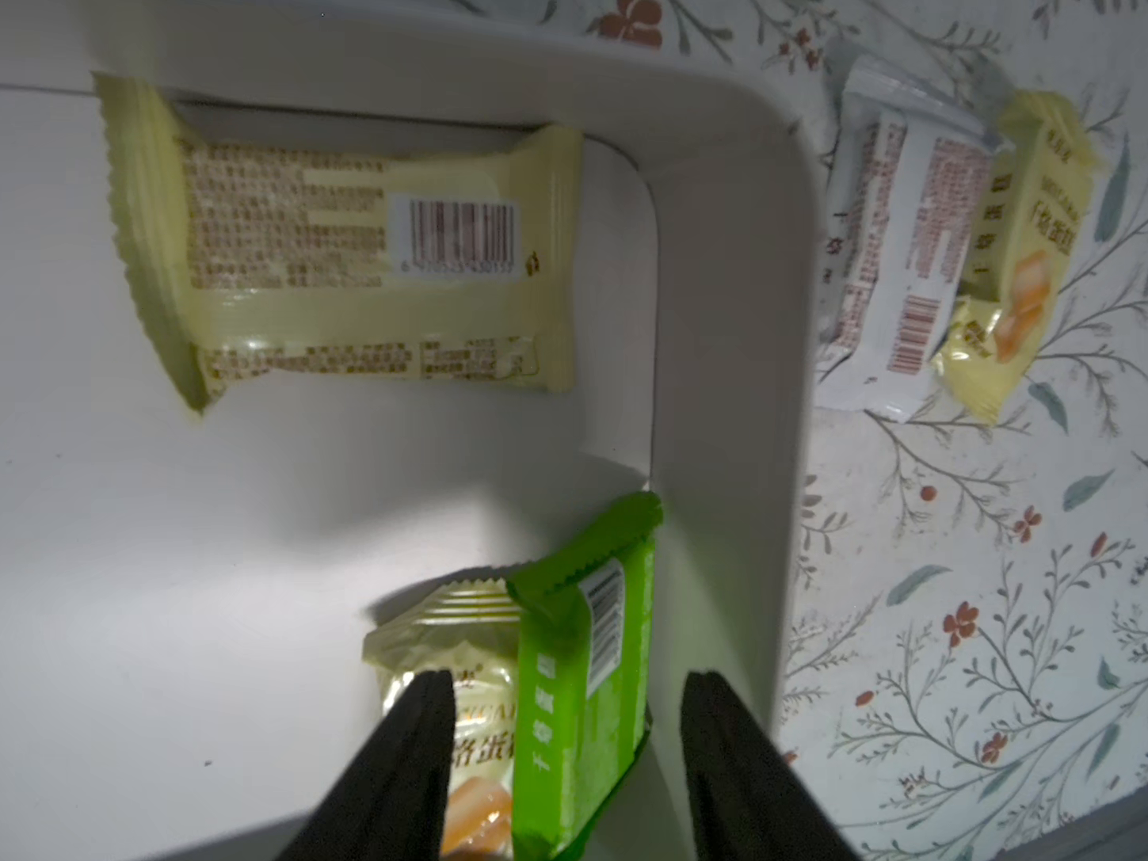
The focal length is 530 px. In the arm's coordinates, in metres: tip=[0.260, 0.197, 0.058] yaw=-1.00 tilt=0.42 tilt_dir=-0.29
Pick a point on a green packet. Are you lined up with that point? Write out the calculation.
Green packet: pixel (579, 595)
Spot straight below the gripper: (554, 645)
Error right in the picture ≈ 0.006 m
Error up in the picture ≈ 0.008 m
Picture right, in the arm's axes = (cos(yaw), sin(yaw)) = (cos(-1.00), sin(-1.00)) = (0.540, -0.841)
Picture up, in the arm's axes = (-sin(yaw), cos(yaw)) = (0.841, 0.540)
Move = error right * picture right + error up * picture up = 0.006 * (0.540, -0.841) + 0.008 * (0.841, 0.540) = (0.010, -0.001) m
New position = tip + move = (0.260, 0.197) + (0.010, -0.001) = (0.270, 0.196) m
Distance to move = sqrt(0.010^2 + (-0.001)^2) = 0.010 m
Lined up (within 0.02 m)? 0.010 < 0.02, so yes
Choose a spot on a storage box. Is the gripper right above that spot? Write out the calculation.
Storage box: pixel (120, 621)
Spot straight below the gripper: (554, 645)
Error right in the picture ≈ -0.085 m
Error up in the picture ≈ 0.002 m
Picture right, in the arm's axes = (cos(yaw), sin(yaw)) = (cos(-1.00), sin(-1.00)) = (0.540, -0.841)
Picture up, in the arm's axes = (-sin(yaw), cos(yaw)) = (0.841, 0.540)
Move = error right * picture right + error up * picture up = -0.085 * (0.540, -0.841) + 0.002 * (0.841, 0.540) = (-0.044, 0.073) m
New position = tip + move = (0.260, 0.197) + (-0.044, 0.073) = (0.216, 0.270) m
Distance to move = sqrt((-0.044)^2 + 0.073^2) = 0.085 m
Lined up (within 0.02 m)? 0.085 >= 0.02, so no
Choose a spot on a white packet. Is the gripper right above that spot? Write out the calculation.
White packet: pixel (912, 162)
Spot straight below the gripper: (554, 645)
Error right in the picture ≈ 0.105 m
Error up in the picture ≈ 0.098 m
Picture right, in the arm's axes = (cos(yaw), sin(yaw)) = (cos(-1.00), sin(-1.00)) = (0.540, -0.841)
Picture up, in the arm's axes = (-sin(yaw), cos(yaw)) = (0.841, 0.540)
Move = error right * picture right + error up * picture up = 0.105 * (0.540, -0.841) + 0.098 * (0.841, 0.540) = (0.139, -0.035) m
New position = tip + move = (0.260, 0.197) + (0.139, -0.035) = (0.399, 0.162) m
Distance to move = sqrt(0.139^2 + (-0.035)^2) = 0.143 m
Lined up (within 0.02 m)? 0.143 >= 0.02, so no
